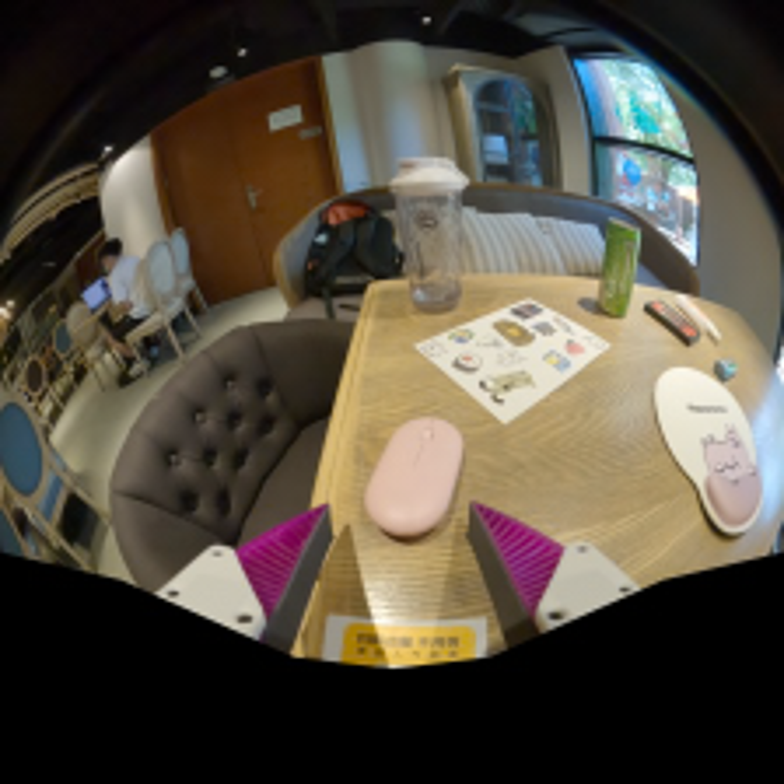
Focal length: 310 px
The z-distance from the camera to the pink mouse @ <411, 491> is 20.8 cm.
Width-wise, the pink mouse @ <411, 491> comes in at 5.8 cm.
